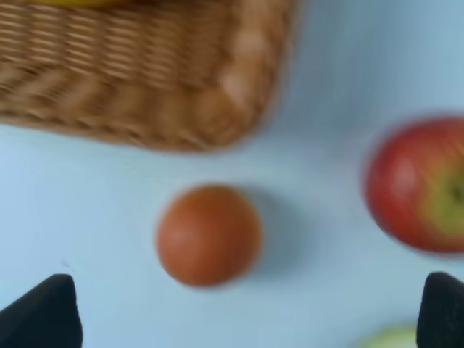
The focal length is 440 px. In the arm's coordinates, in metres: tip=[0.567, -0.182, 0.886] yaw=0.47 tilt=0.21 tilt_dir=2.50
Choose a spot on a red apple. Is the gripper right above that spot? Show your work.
Red apple: pixel (415, 181)
Spot straight below the gripper: (261, 171)
Gap right in the picture ≈ 0.075 m
Gap up in the picture ≈ 0.009 m (measured parallel to the ground, though from here the point appears below the landing spot)
Picture right, in the arm's axes = (cos(yaw), sin(yaw)) = (cos(0.47), sin(0.47)) = (0.892, 0.453)
Picture up, in the arm's axes = (-sin(yaw), cos(yaw)) = (-0.453, 0.892)
Move = gap right * picture right + gap up * picture up = 0.075 * (0.892, 0.453) + 0.009 * (-0.453, 0.892) = (0.063, 0.042) m
New position = tip + move = (0.567, -0.182) + (0.063, 0.042) = (0.630, -0.140) m
Distance to move = sqrt(0.063^2 + 0.042^2) = 0.076 m
Lined up (within 0.02 m)? 0.076 >= 0.02, so no
